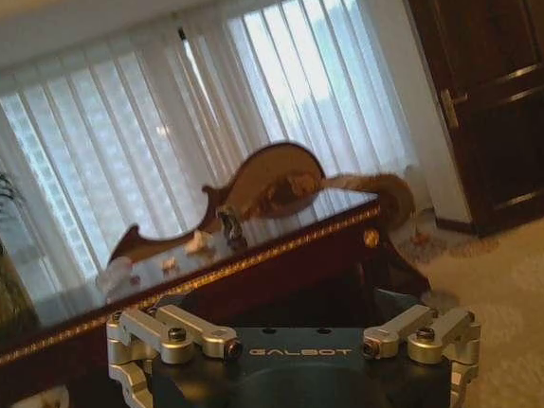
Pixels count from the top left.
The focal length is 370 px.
* **camera-to-surface at 376,159 distance:** 3.22 meters
* **the surface at 69,59–the surface at 194,202 distance:** 1.44 meters
* **the surface at 107,163 z distance from camera:** 2.93 meters
* **the surface at 462,0 depth value:** 2.12 meters
